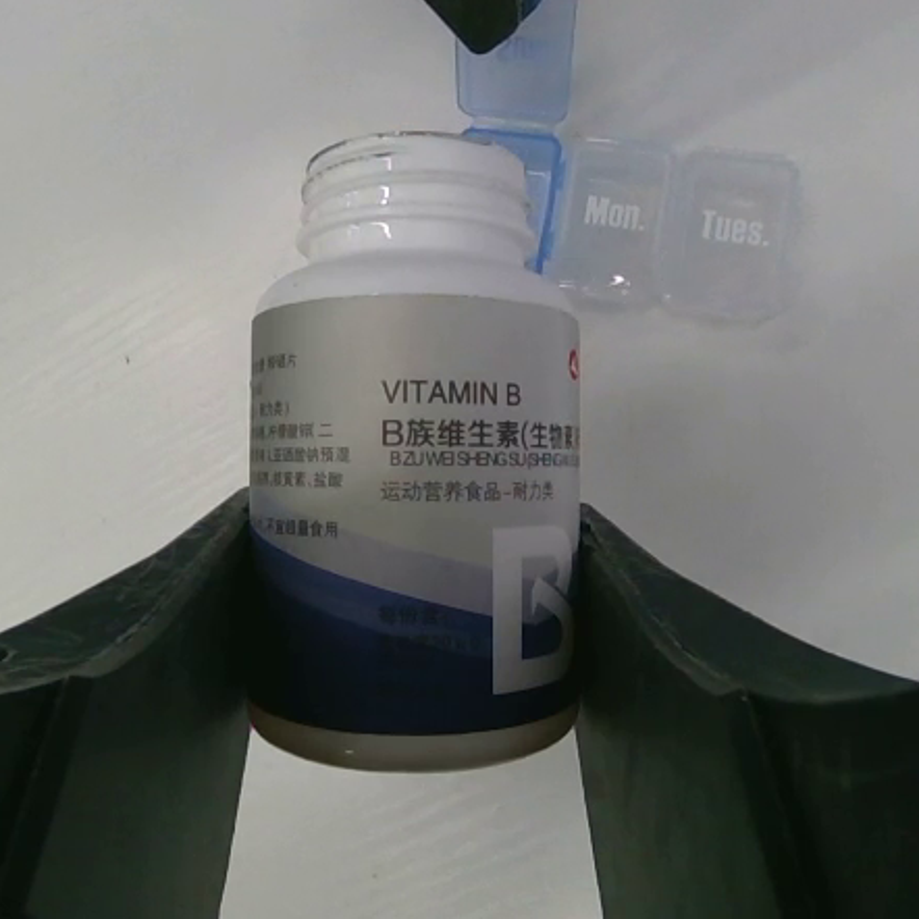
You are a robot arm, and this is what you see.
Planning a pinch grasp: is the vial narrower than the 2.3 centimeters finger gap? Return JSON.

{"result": false}

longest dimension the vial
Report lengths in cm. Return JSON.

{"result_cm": 8.4}

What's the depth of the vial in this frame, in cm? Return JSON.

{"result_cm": 10.4}

